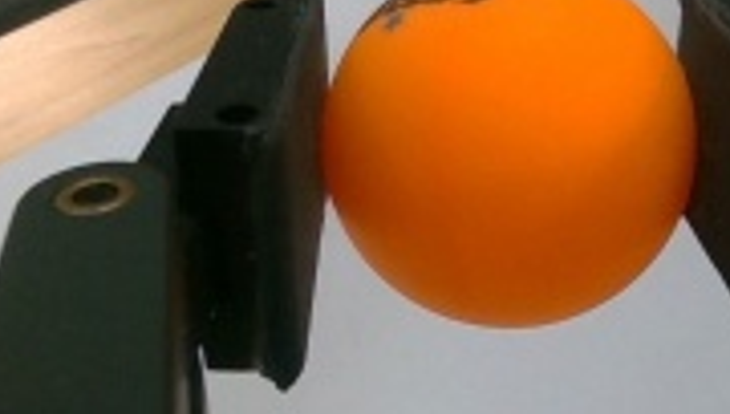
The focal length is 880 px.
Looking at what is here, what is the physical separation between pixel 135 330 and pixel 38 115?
38.8 centimetres

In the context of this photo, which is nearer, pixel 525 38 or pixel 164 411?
pixel 164 411

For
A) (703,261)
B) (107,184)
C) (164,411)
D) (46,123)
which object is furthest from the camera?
(46,123)

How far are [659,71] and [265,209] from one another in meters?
0.049

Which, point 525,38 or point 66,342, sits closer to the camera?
point 66,342

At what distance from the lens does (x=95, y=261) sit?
7.1 centimetres

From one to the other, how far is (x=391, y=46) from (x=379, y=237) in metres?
0.022

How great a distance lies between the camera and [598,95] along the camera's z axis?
0.095 meters

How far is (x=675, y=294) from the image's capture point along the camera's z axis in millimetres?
332

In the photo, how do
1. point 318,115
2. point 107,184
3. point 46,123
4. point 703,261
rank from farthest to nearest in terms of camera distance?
point 46,123
point 703,261
point 318,115
point 107,184

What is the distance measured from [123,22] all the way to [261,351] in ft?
1.333

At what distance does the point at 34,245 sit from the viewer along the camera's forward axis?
73 millimetres

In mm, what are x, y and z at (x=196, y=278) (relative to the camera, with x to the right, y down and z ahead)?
(-16, 7, 86)

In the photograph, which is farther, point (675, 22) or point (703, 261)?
point (675, 22)

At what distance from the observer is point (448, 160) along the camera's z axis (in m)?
0.095

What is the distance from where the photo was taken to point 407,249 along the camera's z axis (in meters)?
0.102

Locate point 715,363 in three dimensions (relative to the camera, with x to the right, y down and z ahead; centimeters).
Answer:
(12.8, 5.7, 31.4)

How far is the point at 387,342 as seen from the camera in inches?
12.61

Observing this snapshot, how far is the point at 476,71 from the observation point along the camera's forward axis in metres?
0.096

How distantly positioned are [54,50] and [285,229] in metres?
0.402

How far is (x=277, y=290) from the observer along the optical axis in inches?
3.49

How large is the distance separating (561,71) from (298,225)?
1.31 inches

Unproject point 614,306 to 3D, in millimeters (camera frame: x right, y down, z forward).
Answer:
(94, 37, 329)
